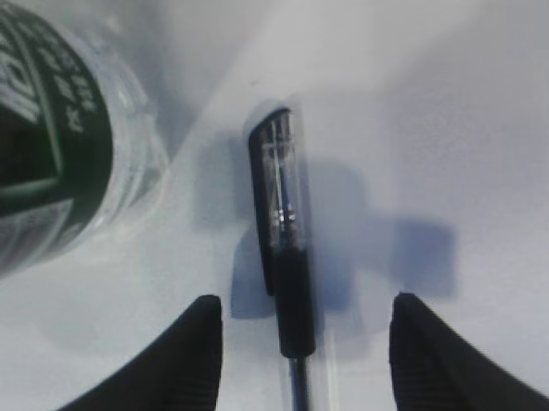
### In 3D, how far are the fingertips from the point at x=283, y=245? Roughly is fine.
about 22 millimeters

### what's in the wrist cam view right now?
A slim black and clear stick-like item lies on a pale surface between two dark gripper fingertips, with part of a clear container with a dark green label at the upper left.

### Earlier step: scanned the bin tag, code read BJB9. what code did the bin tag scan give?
BJB9

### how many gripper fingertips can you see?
two

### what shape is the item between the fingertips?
long, thin and straight

